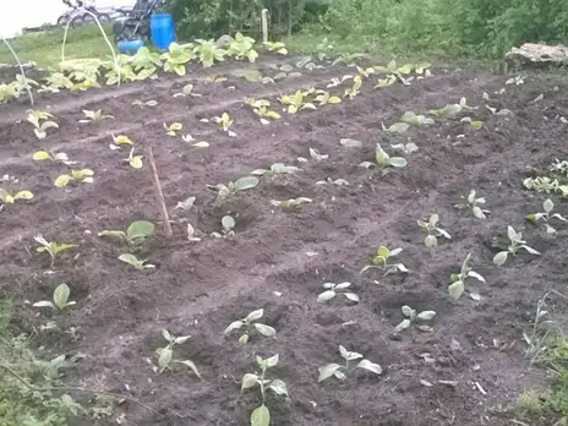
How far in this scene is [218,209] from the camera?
4877mm

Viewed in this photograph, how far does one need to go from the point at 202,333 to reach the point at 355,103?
389 centimetres

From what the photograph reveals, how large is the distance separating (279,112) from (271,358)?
3891 millimetres

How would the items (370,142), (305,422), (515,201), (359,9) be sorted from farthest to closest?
(359,9) → (370,142) → (515,201) → (305,422)

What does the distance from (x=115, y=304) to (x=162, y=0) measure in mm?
8213

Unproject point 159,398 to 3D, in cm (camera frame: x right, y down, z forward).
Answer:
(-50, 75, 321)

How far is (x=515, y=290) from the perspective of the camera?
3.95m

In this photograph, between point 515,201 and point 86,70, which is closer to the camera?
point 515,201

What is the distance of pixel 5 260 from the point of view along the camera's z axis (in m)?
4.32

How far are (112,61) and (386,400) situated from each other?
6.10 meters

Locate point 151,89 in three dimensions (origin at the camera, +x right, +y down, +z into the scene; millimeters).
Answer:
(-1272, -1178, 7587)

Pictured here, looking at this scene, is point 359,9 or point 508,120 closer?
point 508,120

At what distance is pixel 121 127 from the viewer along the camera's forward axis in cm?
654

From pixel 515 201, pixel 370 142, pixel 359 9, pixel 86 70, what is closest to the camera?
pixel 515 201

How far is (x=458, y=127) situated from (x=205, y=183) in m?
2.18

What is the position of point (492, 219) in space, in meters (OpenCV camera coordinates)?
(1.24, 0.04, 4.77)

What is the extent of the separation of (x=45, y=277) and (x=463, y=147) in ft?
10.7

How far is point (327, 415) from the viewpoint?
3.12m

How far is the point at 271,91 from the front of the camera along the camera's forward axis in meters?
7.71

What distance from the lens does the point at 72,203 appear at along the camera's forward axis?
5.05 metres

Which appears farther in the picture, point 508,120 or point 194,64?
point 194,64

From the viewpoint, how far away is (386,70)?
26.7 ft

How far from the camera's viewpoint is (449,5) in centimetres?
971
